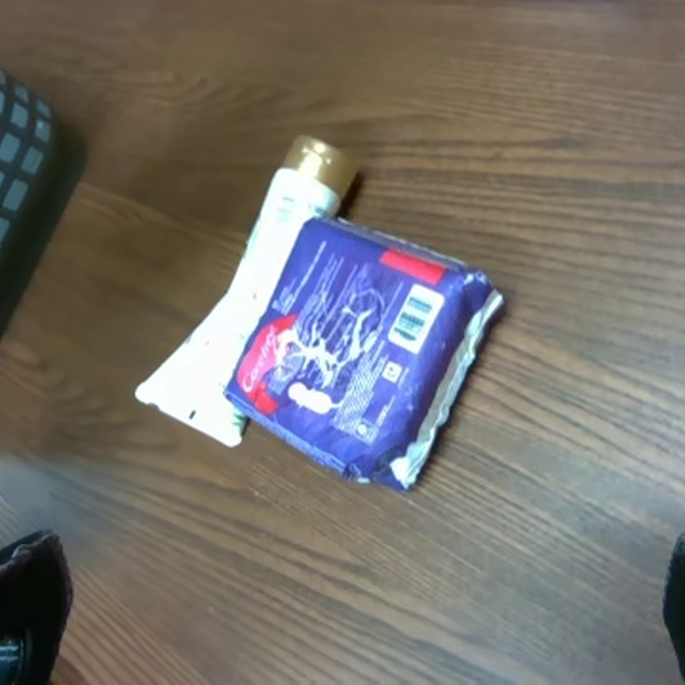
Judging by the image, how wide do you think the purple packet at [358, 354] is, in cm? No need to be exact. 12
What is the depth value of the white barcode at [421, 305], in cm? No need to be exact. 32
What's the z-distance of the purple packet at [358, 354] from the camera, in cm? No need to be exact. 34
